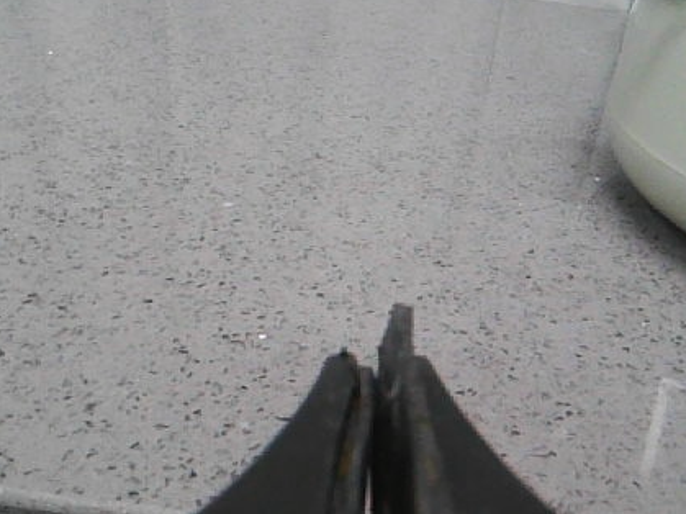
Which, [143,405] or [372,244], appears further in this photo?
[372,244]

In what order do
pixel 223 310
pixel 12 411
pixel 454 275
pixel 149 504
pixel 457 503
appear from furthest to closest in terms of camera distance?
1. pixel 454 275
2. pixel 223 310
3. pixel 12 411
4. pixel 149 504
5. pixel 457 503

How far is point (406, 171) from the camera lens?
14.41 inches

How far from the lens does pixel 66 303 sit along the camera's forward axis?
252 mm

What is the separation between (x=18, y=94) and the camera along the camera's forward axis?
15.65 inches

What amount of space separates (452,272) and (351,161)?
0.10 m

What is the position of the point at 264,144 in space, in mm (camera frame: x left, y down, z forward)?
(37, -52, 375)

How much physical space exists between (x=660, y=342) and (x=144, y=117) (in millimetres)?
255

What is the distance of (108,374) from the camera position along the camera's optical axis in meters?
0.23

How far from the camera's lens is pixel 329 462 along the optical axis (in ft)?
0.29

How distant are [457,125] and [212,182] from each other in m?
0.15

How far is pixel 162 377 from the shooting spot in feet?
0.74

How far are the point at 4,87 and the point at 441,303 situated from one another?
25.7 centimetres

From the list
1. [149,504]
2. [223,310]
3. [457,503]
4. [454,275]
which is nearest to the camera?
[457,503]

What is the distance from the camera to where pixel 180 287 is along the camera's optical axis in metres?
0.27

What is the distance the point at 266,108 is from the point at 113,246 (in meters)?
0.16

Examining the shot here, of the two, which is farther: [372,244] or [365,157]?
[365,157]

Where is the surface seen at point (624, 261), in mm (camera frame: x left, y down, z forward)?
(-110, 2, 310)

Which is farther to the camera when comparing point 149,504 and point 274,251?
point 274,251

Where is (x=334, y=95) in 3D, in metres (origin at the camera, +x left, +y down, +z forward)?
(0.005, -0.090, 0.444)

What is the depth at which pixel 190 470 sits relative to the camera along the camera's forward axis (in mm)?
198

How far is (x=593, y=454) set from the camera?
0.21m

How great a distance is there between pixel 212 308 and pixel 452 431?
0.17 m
